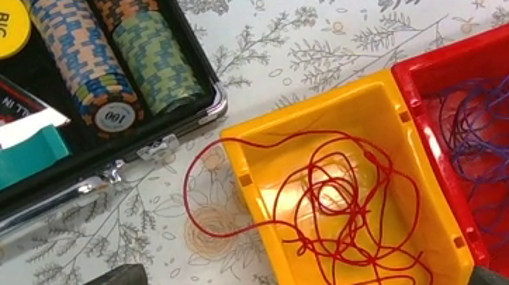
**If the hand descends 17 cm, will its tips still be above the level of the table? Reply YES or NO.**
YES.

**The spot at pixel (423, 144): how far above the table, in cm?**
About 7.7 cm.

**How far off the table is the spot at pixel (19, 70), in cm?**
About 2.2 cm.

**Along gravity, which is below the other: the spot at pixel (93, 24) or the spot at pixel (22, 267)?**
The spot at pixel (22, 267).

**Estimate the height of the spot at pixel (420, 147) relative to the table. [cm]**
About 7.8 cm.

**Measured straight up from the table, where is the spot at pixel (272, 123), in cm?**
About 7.9 cm.

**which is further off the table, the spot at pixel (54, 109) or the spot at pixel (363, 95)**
The spot at pixel (363, 95).

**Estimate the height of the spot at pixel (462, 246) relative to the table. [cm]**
About 7.8 cm.

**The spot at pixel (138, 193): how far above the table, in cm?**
About 0.0 cm.

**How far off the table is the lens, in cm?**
About 41.8 cm.

